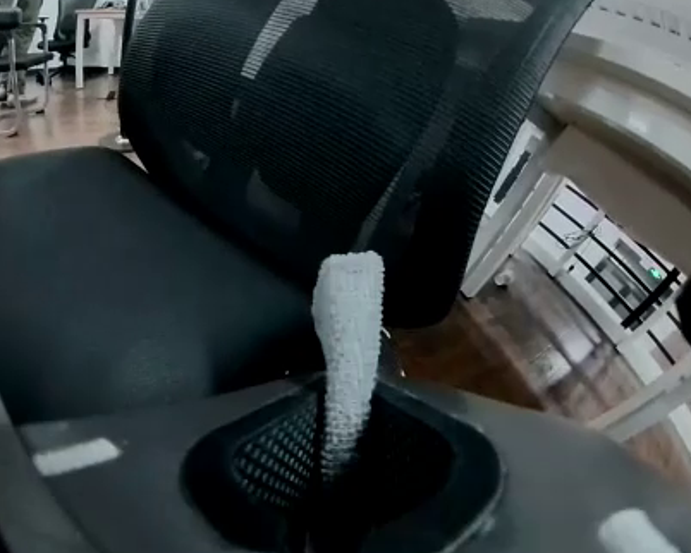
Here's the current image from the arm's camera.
> How much distance separates the camera from the spot at (370, 208)?
19.8 centimeters.
> Which of these is closer to the viewer: the spot at (552, 394) or the spot at (514, 265)?
The spot at (552, 394).
> Can you tell how far the spot at (160, 40) is from the camera?
18.8 centimeters.
> What is the distance between the spot at (368, 54) and the spot at (160, 40), measured point to point?
25.4 centimeters.
